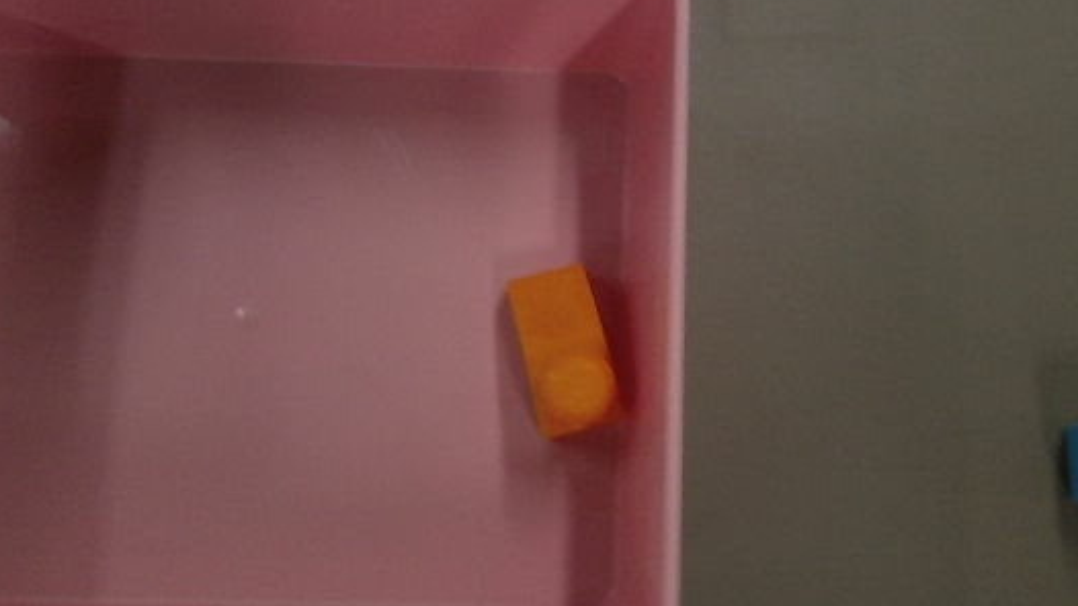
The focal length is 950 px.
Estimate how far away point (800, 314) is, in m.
0.400
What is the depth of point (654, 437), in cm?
30.4
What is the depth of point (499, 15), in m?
0.365
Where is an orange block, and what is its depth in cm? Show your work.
Location: (554, 310)
Opposite edges: (526, 361), (605, 341)
Size in pixels = √((605 - 526)² + (361 - 341)²) = 81 px
Physical size ≈ 3.0 cm
Distance = focal length · physical size / size in pixels = 950 · 3.0 / 81 = 35.2 cm
